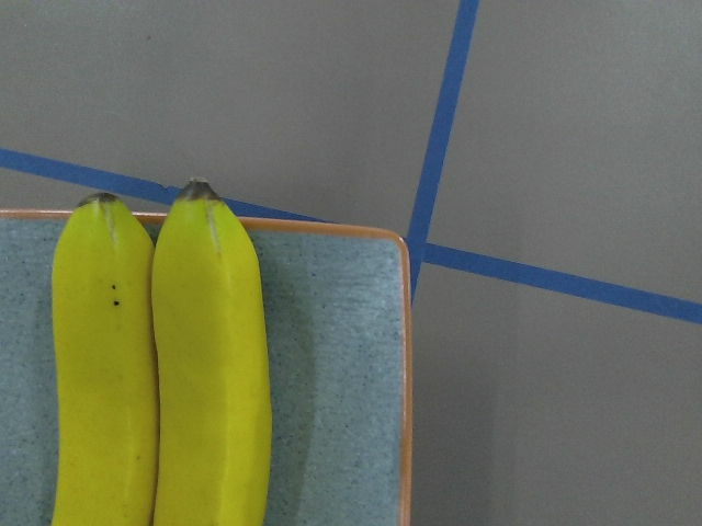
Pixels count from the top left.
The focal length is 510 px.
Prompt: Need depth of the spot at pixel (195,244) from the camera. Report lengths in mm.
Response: 179 mm

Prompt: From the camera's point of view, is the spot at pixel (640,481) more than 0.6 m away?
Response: no

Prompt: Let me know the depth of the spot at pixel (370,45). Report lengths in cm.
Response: 27.1 cm

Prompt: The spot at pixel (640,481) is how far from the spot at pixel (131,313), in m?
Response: 0.240 m

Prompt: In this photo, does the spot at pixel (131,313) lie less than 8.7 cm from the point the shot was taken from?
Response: no

